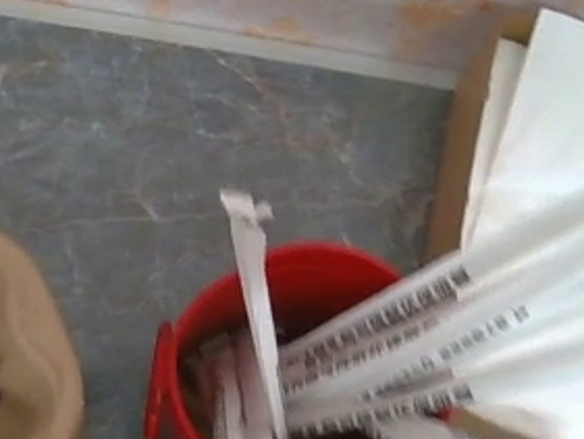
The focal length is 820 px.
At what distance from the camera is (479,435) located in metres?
0.371

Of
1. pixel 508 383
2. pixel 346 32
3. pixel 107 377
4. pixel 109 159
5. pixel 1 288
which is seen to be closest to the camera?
pixel 508 383

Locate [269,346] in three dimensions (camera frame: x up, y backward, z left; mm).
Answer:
(-36, -229, 7)

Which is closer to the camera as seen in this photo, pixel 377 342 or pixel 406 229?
pixel 377 342

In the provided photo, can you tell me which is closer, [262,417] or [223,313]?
[262,417]

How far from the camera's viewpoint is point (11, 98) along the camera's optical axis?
41.5 centimetres

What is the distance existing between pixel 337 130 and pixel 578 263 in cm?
22.6

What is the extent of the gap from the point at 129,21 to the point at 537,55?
0.694ft

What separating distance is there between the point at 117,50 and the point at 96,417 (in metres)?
0.198

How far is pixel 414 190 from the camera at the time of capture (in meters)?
0.451

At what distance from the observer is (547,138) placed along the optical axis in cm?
42.0

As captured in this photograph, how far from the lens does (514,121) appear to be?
1.388 feet

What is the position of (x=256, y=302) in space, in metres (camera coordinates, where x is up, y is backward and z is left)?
(-0.021, -0.209, 0.009)

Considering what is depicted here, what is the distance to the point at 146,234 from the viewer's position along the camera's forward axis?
0.403 metres

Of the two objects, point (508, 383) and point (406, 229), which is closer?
point (508, 383)

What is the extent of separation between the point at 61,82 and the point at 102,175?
58 millimetres

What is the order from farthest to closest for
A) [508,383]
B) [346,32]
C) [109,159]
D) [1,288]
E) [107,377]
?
1. [346,32]
2. [109,159]
3. [107,377]
4. [1,288]
5. [508,383]

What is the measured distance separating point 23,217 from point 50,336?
130 millimetres

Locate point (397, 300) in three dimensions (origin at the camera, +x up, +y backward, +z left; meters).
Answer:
(-0.029, -0.291, -0.036)

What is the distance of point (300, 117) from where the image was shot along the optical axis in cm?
45.2

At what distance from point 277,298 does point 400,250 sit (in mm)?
135

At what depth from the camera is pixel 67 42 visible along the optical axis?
0.437m

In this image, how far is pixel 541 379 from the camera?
0.257 meters
